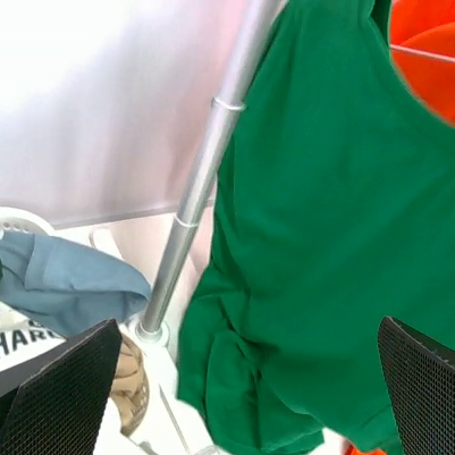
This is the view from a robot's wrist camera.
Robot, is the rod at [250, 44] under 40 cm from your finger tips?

yep

